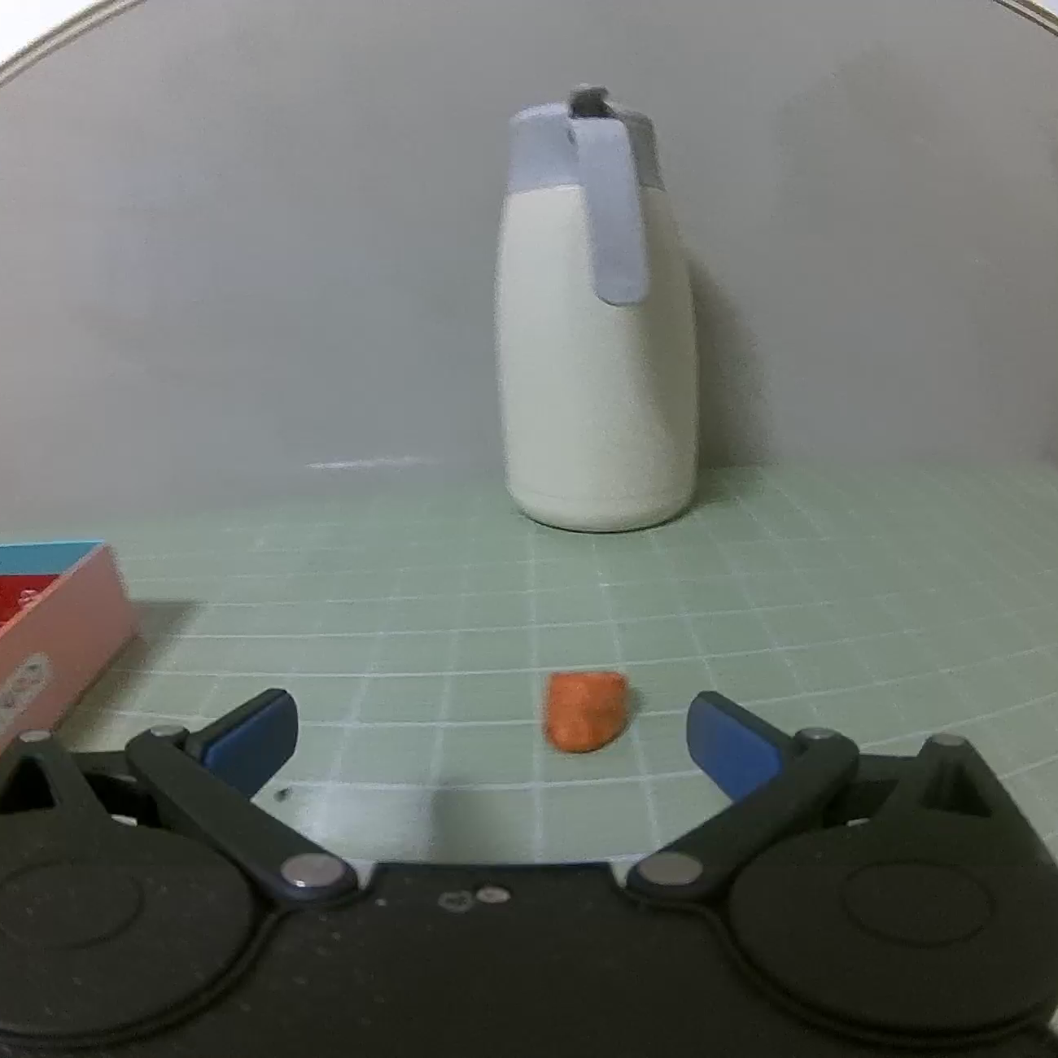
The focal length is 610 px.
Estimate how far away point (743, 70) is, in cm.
33.7
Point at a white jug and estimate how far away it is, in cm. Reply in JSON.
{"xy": [574, 398], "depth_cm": 33.5}
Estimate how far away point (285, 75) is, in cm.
36.4
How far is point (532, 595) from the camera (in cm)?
31.3
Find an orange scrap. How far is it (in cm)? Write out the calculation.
Pixel: (583, 703)
Edge pixels: (544, 712), (627, 712)
Size in pixels = 627 - 544 = 83 px
Real size ≈ 3.0 cm
Depth = focal length * real size / size in pixels = 610 * 3.0 / 83 = 22.0 cm
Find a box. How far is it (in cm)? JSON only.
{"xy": [22, 626], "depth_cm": 21.1}
